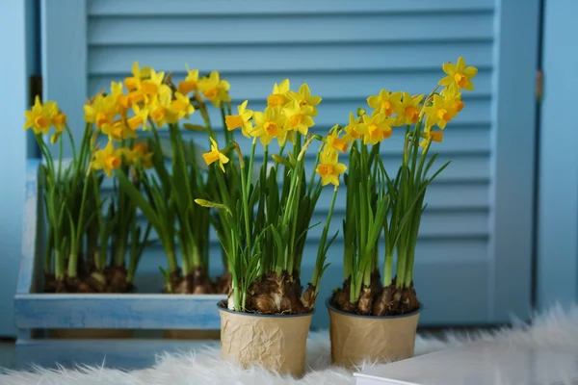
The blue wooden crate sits 1.36 m from the camera.
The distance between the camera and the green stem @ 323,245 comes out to 1.31 m.
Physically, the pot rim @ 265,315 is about 0.10 m in length.
